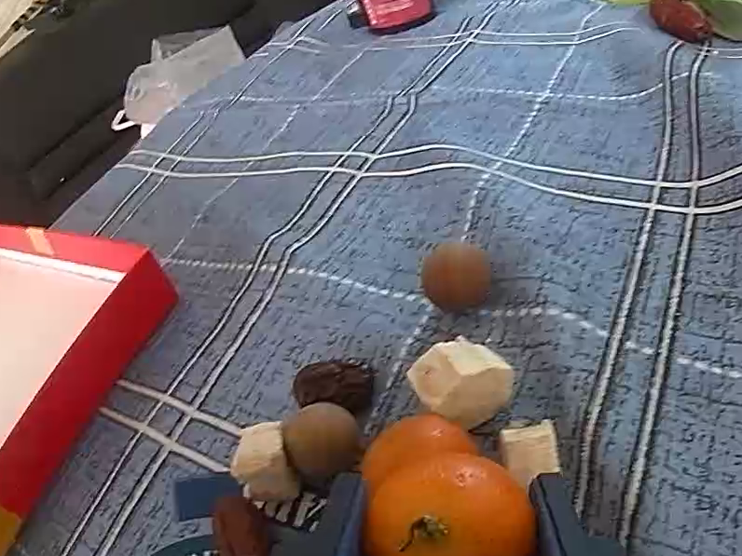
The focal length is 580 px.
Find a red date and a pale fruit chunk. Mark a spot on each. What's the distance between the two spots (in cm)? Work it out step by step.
Red date: pixel (681, 17), depth ≈ 27.6 cm
Pale fruit chunk: pixel (463, 383), depth ≈ 14.6 cm
Gap across the image ≈ 24.6 cm
Depth gap = 27.6 - 14.6 = 13.0 cm
Total distance = √(gap across the image² + depth gap²) = √(24.6² + 13.0²) = 27.8 cm
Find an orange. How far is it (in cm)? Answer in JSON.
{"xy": [448, 530], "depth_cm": 9.6}
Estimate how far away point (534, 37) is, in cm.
32.4
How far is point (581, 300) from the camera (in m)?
0.177
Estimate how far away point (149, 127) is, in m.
0.711
